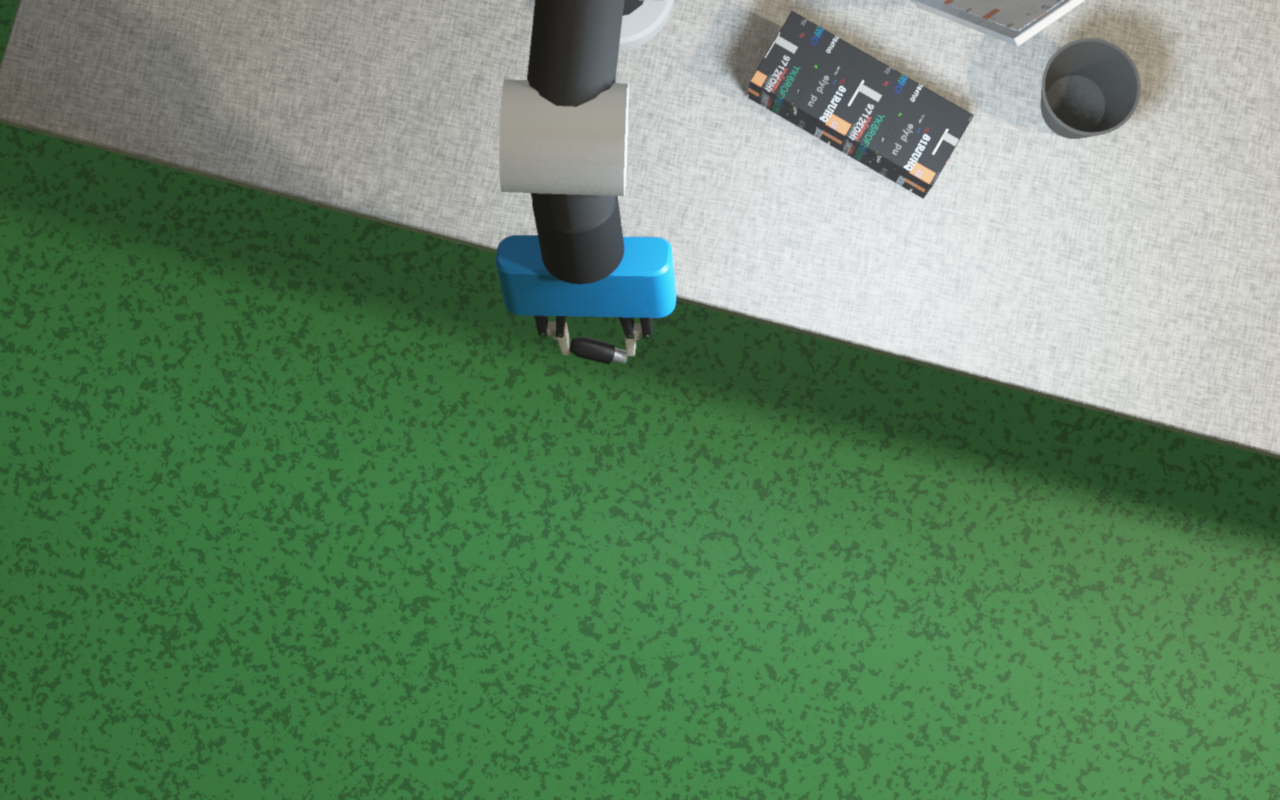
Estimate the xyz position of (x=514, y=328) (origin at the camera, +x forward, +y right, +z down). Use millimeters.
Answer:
(2866, -168, -95)

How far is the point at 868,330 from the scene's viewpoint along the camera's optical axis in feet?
6.46

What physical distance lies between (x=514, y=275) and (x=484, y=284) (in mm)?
1139

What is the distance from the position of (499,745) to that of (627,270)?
4.054 ft

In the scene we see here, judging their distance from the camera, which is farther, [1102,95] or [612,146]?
[1102,95]

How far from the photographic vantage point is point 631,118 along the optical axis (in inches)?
78.22

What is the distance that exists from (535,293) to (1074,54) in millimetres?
559

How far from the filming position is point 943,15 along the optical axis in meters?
1.93

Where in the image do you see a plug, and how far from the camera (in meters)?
(597,350), 1.845 meters

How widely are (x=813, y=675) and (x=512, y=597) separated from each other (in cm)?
41.0

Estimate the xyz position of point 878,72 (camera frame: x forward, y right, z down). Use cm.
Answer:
(192.5, 21.4, -29.4)

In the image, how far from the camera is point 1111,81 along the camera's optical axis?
196.0 cm

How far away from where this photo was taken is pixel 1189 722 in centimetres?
281.8

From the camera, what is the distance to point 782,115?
197.7 centimetres

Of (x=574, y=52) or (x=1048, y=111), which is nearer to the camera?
(x=574, y=52)

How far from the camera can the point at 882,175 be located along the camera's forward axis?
1.98 m

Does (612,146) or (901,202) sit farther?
(901,202)

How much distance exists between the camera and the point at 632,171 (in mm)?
1982
